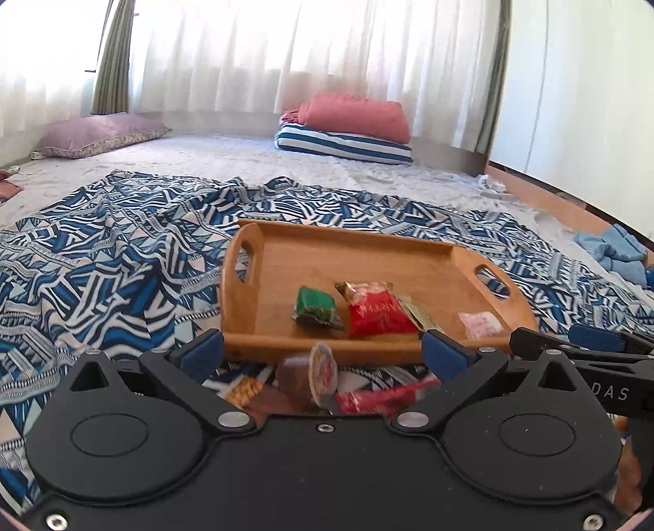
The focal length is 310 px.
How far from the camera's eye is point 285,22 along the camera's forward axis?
1302 millimetres

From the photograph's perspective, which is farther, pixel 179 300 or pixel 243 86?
pixel 243 86

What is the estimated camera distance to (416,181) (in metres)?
1.122

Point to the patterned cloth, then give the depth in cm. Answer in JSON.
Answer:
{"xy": [102, 265], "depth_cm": 30.2}

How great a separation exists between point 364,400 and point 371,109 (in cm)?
143.2

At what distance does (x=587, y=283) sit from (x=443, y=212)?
1.332 ft

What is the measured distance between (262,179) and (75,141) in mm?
888

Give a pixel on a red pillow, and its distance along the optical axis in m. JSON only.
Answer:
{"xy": [351, 116], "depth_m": 1.324}

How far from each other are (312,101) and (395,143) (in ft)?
1.493

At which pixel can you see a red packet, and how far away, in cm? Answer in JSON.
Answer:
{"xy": [375, 309], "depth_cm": 26.4}

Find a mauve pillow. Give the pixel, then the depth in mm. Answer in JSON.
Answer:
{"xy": [97, 134], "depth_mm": 960}

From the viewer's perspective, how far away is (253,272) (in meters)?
0.333

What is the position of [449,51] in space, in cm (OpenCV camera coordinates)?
(76.3, -126.5, 144.5)

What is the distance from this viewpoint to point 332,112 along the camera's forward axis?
51.76 inches

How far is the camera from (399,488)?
0.134ft

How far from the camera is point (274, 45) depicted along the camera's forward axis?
1369 millimetres

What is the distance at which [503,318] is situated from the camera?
33.9cm

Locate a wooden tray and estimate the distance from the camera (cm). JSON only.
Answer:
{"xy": [286, 262], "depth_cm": 38.2}

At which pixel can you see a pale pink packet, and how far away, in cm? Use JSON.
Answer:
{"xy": [480, 324], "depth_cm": 28.7}

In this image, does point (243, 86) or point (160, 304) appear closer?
point (160, 304)

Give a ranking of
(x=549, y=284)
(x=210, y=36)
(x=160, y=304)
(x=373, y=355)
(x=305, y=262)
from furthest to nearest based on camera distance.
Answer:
(x=210, y=36)
(x=549, y=284)
(x=305, y=262)
(x=160, y=304)
(x=373, y=355)

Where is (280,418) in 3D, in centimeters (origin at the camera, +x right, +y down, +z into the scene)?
(-1.0, 3.6, 6.1)

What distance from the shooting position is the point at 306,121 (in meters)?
1.305
